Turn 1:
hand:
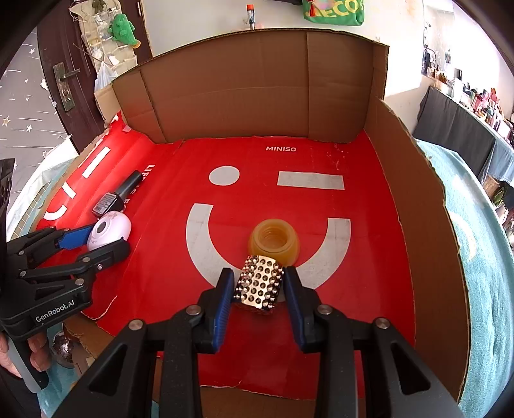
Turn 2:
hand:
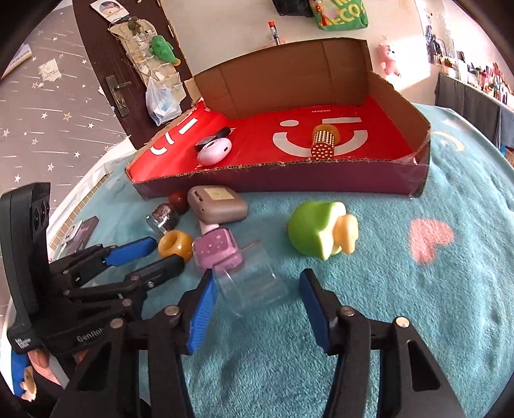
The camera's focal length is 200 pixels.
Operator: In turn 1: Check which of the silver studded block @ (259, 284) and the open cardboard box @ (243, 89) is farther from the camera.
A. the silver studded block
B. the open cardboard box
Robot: B
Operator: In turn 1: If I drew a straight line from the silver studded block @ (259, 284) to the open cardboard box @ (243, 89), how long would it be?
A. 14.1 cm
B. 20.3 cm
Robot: B
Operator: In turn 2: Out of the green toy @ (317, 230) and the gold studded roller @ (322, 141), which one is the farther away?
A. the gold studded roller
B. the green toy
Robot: A
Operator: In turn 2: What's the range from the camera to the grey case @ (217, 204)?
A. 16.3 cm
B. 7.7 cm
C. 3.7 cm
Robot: A
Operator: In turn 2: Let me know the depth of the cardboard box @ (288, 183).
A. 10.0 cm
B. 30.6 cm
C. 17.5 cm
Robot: C
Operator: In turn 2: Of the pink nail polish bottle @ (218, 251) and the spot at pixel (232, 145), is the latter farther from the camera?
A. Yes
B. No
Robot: A
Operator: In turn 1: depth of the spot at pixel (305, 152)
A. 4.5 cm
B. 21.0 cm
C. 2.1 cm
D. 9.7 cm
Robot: B
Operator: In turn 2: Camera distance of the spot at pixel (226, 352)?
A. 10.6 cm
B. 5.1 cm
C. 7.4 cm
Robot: A
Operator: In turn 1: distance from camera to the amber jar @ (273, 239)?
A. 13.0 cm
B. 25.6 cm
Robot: A
